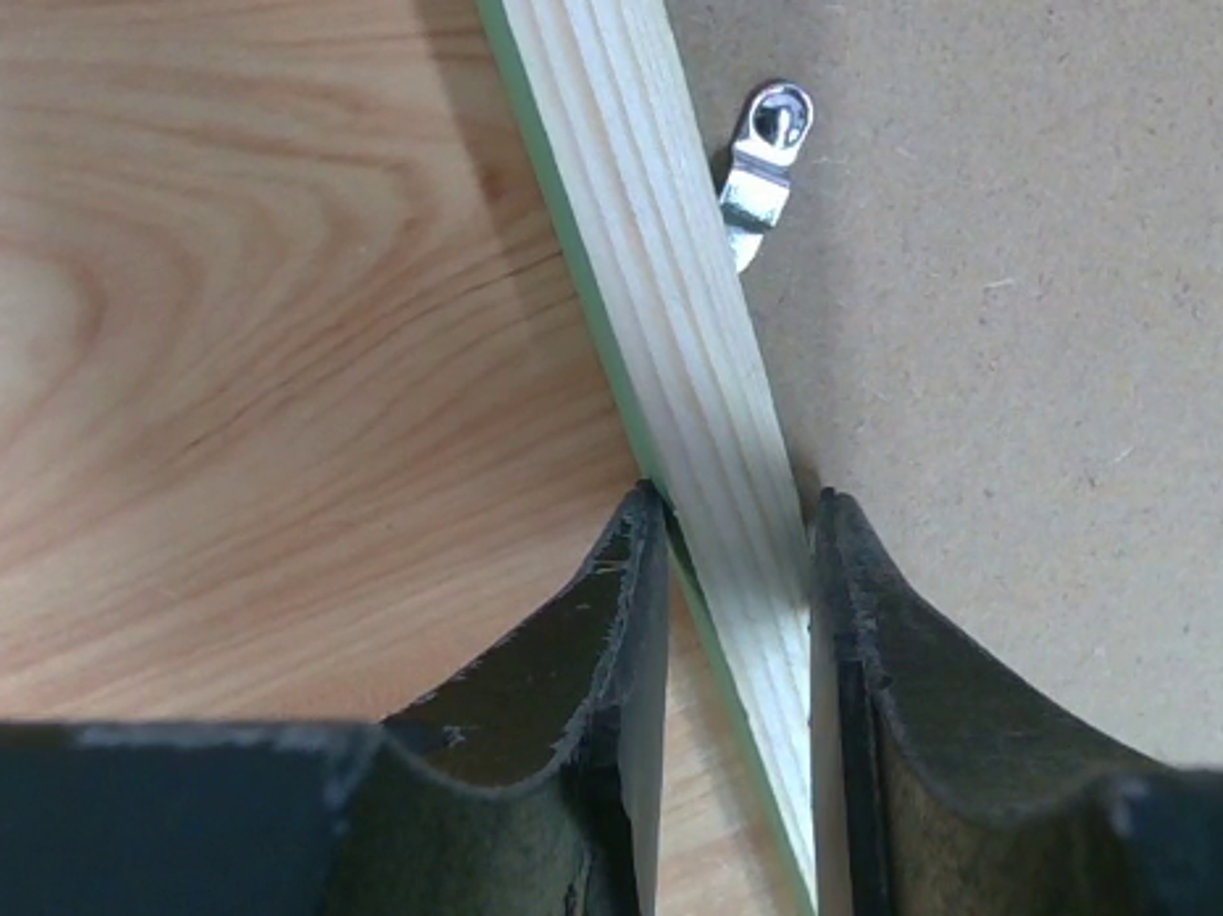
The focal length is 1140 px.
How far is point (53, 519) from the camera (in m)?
0.127
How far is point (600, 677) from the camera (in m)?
0.087
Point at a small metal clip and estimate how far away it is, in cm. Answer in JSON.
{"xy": [777, 117], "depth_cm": 13.2}
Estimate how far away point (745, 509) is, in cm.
14.9
